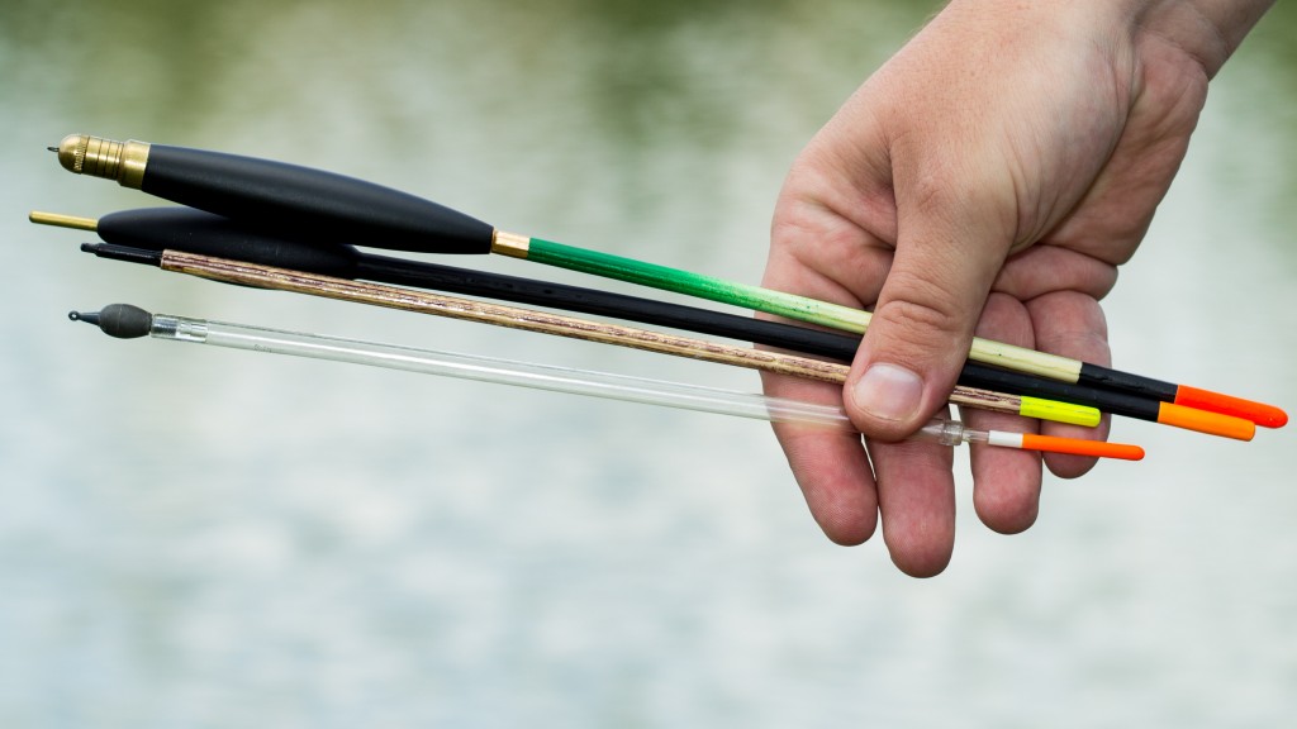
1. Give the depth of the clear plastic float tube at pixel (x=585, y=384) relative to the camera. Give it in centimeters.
44.0 cm.
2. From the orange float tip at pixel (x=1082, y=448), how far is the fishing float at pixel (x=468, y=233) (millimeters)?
151 mm.
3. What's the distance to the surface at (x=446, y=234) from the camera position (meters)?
0.423 m.
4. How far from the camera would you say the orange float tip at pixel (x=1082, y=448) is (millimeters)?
444 mm.
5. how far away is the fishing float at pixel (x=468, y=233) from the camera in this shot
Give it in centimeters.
42.4 cm.
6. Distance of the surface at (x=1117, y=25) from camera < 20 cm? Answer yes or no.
No.
